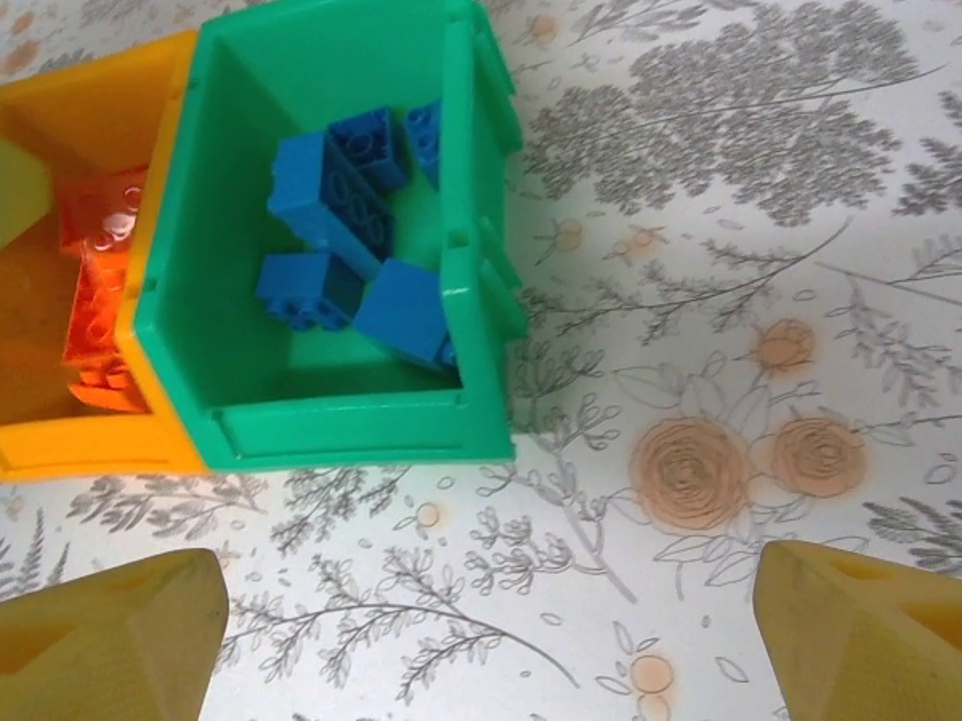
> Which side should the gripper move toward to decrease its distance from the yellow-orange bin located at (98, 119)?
left
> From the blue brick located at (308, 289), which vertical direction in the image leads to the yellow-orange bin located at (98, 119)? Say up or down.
up
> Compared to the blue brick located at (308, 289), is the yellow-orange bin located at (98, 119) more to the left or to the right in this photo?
left
